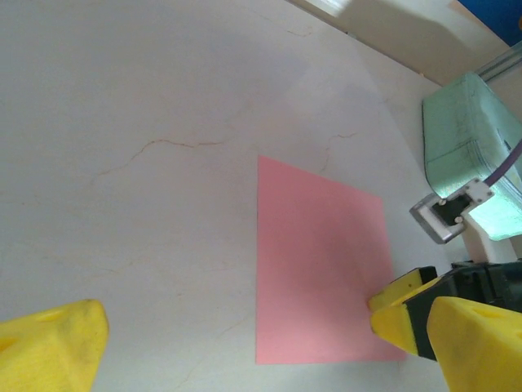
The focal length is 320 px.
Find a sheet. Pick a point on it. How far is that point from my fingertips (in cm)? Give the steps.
Where the fingertips would meet: at (266, 315), depth ≈ 9.4 cm
Sheet: at (322, 269), depth ≈ 32.8 cm
Forward = object depth - fingertip depth = 32.8 - 9.4 = 23.4 cm
Right of the fingertips ≈ 6.1 cm
Down from the fingertips ≈ 4.1 cm
Total distance = sqrt(forward^2 + right^2 + down^2) = sqrt(23.4^2 + 6.1^2 + 4.1^2) = 24.5 cm
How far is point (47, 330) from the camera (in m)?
0.073
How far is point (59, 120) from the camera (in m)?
0.238
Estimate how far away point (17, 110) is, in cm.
22.5
